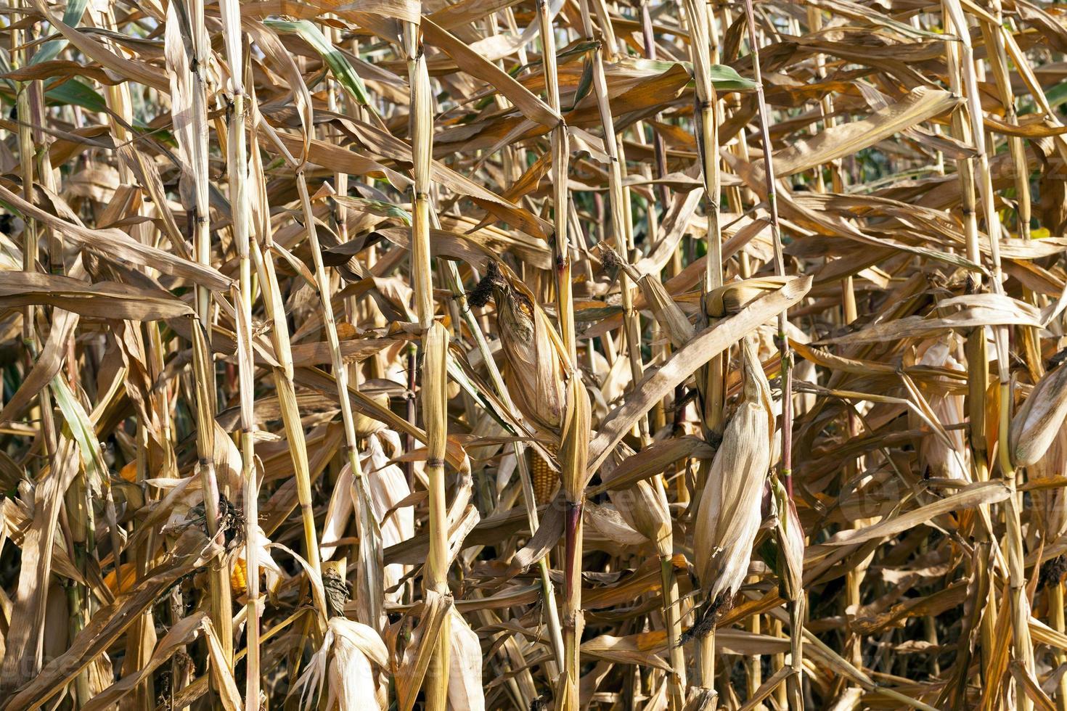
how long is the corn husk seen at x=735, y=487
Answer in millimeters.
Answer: Maybe 260 mm.
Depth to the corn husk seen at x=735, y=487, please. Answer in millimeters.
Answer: Approximately 1415 mm.
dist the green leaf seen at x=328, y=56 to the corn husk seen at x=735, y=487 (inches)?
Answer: They're about 23 in apart.
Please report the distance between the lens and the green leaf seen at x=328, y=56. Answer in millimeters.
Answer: Looks like 1450 mm.
